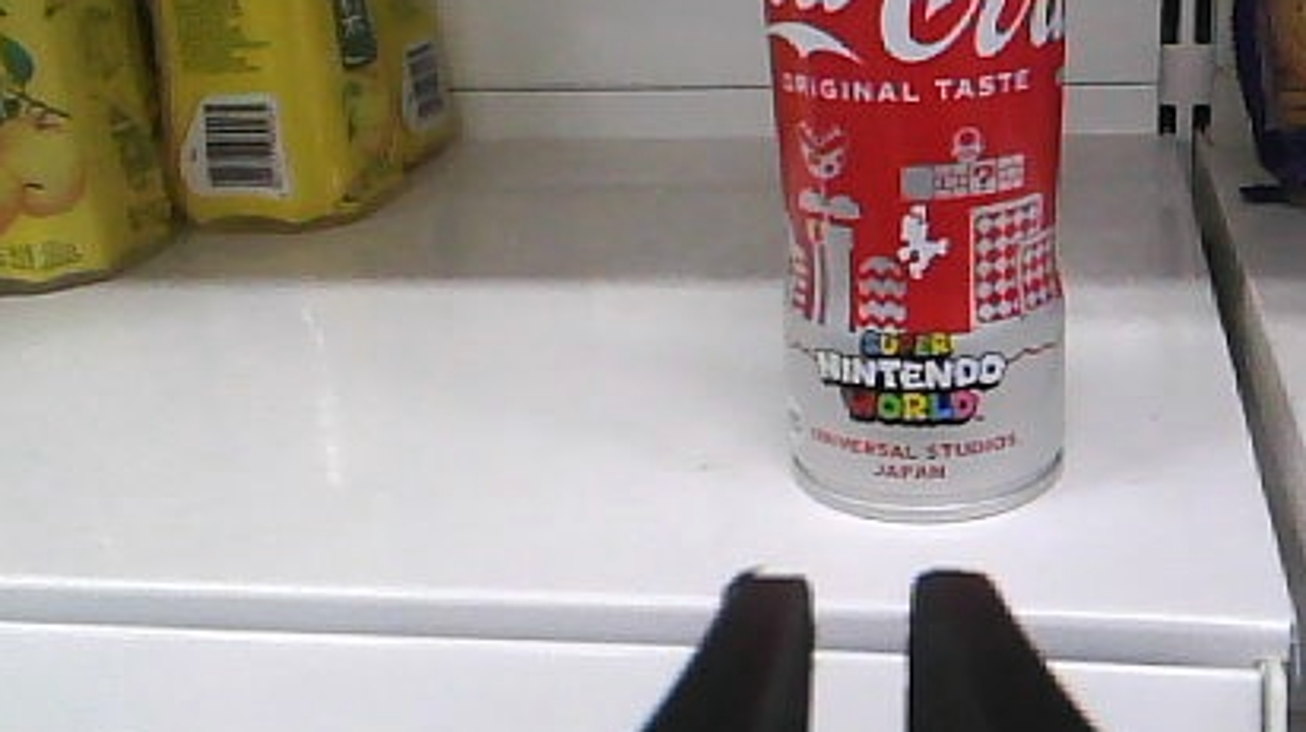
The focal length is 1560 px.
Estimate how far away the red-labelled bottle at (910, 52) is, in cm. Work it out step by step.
True size: about 4.9 cm
Opposite edges: (771, 52), (1063, 52)
Apparent size = 1063 - 771 = 292 px
Depth = focal length * true size / apparent size = 1560 * 4.9 / 292 = 26.2 cm
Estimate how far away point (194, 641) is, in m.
0.258
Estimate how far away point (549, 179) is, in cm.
53.5
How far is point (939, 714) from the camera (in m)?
0.094
